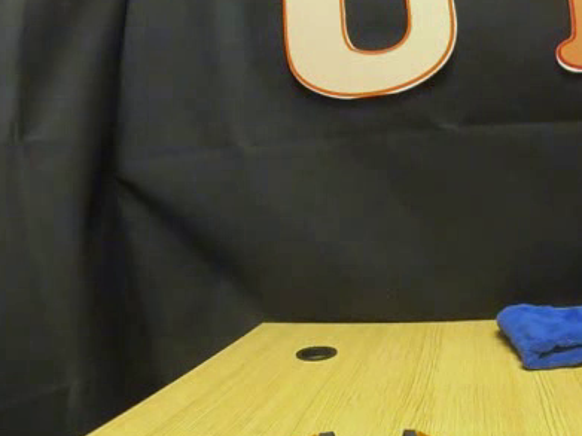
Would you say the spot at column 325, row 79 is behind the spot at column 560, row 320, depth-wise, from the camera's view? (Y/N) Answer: Y.
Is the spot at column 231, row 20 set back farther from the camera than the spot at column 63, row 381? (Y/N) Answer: Y.
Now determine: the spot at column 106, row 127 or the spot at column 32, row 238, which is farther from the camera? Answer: The spot at column 106, row 127.
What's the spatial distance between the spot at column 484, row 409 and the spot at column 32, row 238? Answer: 642 millimeters.
